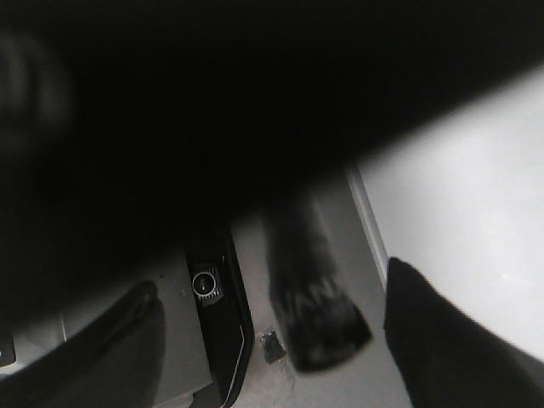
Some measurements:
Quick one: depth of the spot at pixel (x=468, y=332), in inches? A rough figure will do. The camera is 3 in from the spot at pixel (x=468, y=332).
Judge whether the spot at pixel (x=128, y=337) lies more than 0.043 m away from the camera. Yes.
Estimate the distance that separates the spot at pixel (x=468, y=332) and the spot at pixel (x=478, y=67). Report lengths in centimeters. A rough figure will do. Just about 27 cm.
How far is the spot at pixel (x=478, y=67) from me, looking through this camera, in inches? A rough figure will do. About 12 in from the camera.
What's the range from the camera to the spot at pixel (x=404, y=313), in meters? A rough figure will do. Around 0.10 m.
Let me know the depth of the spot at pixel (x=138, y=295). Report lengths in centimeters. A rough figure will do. Looks like 10 cm.
